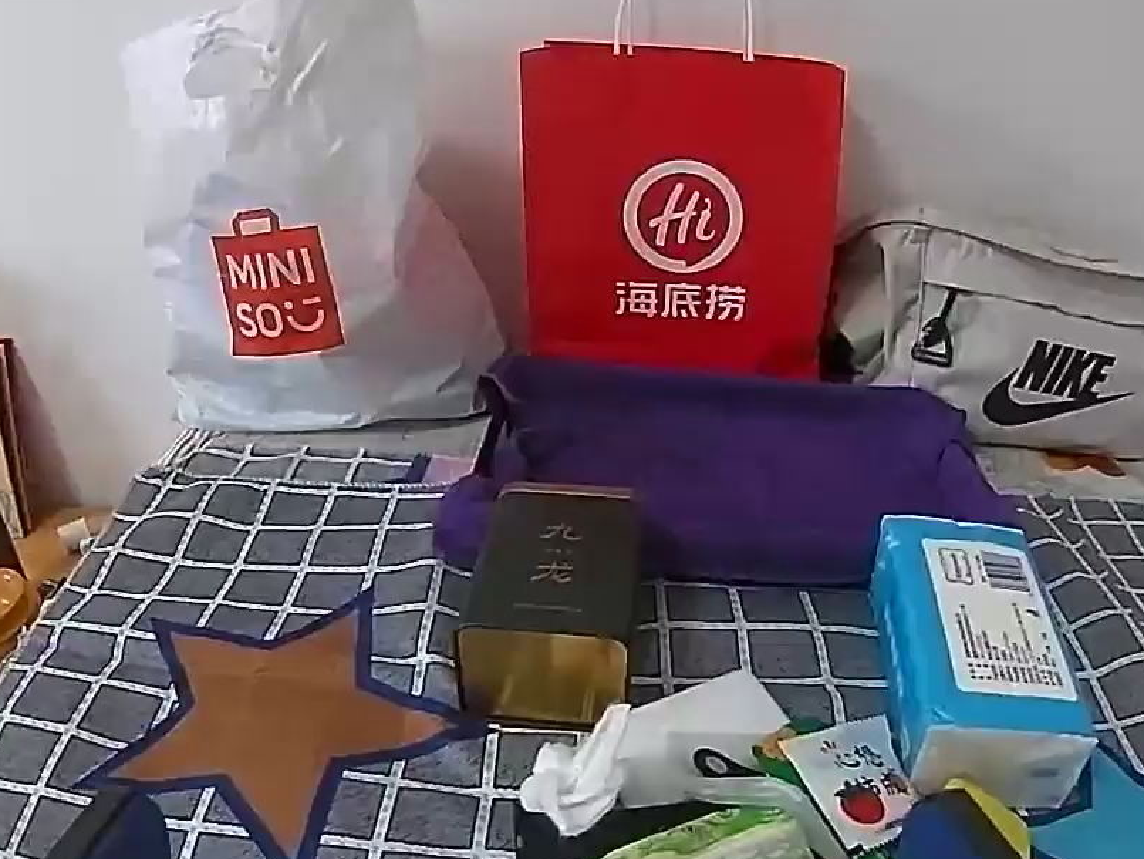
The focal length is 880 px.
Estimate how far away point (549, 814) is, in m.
0.319
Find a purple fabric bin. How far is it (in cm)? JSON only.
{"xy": [736, 471], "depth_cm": 59.6}
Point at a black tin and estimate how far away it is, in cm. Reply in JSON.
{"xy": [552, 613], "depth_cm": 39.1}
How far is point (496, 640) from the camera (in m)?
0.390
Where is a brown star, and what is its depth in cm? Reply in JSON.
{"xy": [267, 713], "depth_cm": 41.8}
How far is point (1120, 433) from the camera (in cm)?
62.0
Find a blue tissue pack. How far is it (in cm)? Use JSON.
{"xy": [978, 656], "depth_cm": 37.0}
